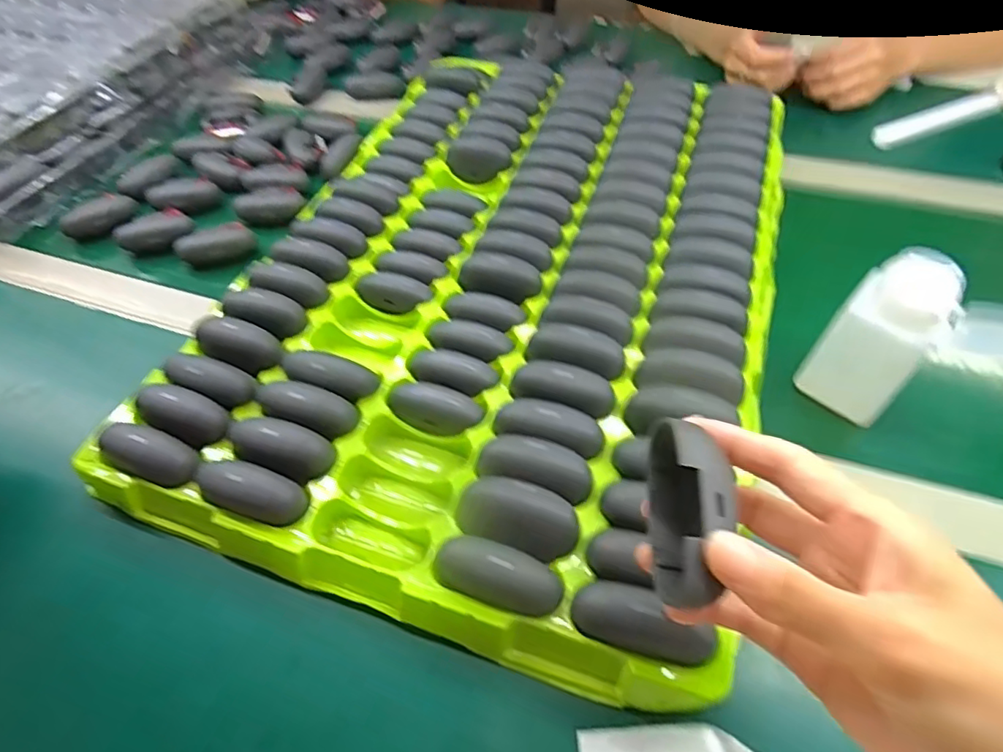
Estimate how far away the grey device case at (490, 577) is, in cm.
28.8
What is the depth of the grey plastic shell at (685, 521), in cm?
21.3
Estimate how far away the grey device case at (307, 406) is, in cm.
35.8
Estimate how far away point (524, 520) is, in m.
0.297
